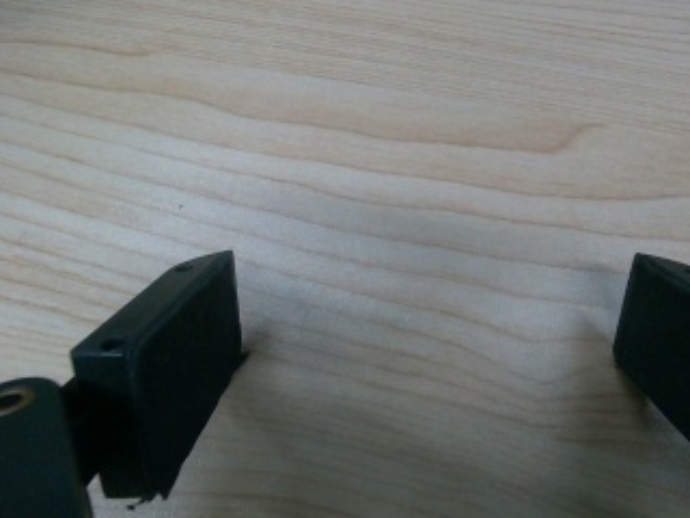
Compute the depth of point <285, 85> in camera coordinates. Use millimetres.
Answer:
I'd say 138 mm.
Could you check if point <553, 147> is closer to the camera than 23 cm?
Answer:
yes
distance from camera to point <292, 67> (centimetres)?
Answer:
It's about 14.2 cm away.
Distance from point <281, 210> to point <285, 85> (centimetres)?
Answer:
Approximately 4.4 cm.
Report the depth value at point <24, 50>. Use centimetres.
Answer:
About 15.3 cm.
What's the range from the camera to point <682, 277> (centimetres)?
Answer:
Approximately 7.2 cm.
